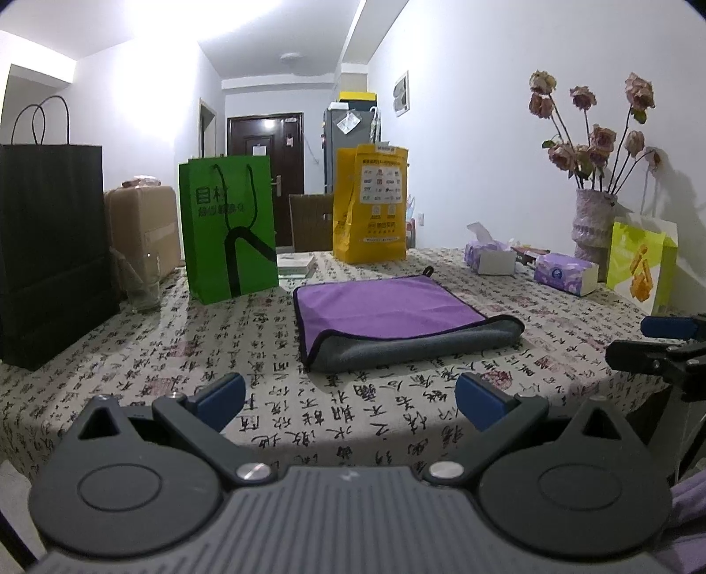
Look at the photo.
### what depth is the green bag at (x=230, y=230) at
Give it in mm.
Looks like 575 mm.

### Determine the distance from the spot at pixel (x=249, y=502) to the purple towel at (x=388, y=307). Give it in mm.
498 mm or so.

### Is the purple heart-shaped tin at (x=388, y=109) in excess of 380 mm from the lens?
I can't find the purple heart-shaped tin in this picture.

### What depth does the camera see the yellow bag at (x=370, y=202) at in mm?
I'd estimate 794 mm.

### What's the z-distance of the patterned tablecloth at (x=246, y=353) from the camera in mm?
Approximately 397 mm.

